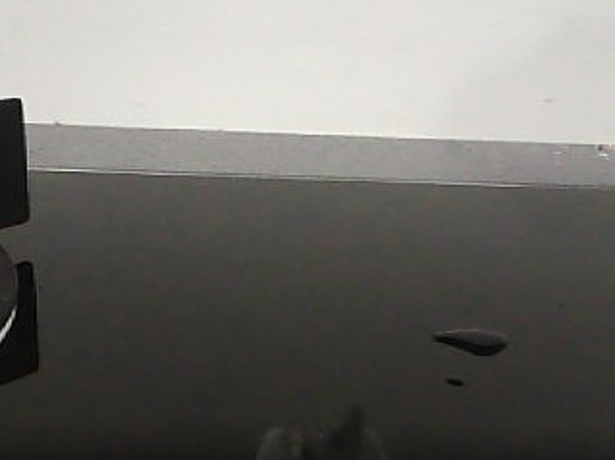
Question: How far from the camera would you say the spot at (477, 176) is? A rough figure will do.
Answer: about 0.51 metres

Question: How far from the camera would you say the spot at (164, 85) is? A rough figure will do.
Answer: about 0.55 metres

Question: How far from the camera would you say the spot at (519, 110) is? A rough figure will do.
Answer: about 0.56 metres

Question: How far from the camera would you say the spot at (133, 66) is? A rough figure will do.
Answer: about 0.54 metres

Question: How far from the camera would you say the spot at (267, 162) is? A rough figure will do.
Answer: about 0.51 metres

